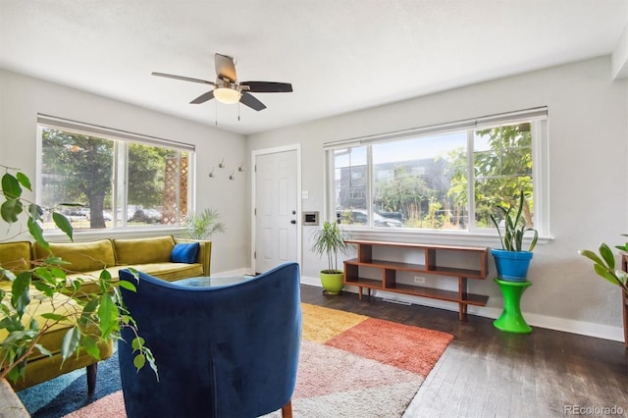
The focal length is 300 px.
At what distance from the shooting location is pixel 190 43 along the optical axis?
2.42 metres

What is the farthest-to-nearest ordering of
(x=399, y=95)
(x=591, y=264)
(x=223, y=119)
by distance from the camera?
(x=223, y=119)
(x=399, y=95)
(x=591, y=264)

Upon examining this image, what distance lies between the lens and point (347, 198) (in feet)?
13.9

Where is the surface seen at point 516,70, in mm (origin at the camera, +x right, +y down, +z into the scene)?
(1946, -1334, 2881)

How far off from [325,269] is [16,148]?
3.65m

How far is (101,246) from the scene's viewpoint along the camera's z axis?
3.25 m

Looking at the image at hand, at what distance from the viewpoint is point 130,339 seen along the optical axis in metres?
1.16

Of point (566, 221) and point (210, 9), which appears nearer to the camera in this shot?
point (210, 9)

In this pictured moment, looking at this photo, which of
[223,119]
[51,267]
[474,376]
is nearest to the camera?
[51,267]

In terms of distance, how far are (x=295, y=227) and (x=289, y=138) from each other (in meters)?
1.39

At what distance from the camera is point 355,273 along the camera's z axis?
12.9 ft

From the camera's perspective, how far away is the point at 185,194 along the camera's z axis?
4461 mm

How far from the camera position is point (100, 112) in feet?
11.5

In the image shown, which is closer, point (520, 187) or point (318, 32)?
point (318, 32)

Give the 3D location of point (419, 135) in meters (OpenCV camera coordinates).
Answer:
(1.25, -0.87, 3.57)

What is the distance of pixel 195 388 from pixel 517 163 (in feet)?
11.0

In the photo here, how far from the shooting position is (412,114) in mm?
3607

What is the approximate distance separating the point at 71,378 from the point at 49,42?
8.34 ft

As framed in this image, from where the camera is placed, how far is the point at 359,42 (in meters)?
2.43

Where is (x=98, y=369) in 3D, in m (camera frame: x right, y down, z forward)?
(-1.49, 1.11, 2.07)

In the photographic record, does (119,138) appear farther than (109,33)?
Yes

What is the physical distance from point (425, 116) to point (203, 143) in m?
3.19

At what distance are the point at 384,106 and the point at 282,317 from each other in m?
3.30
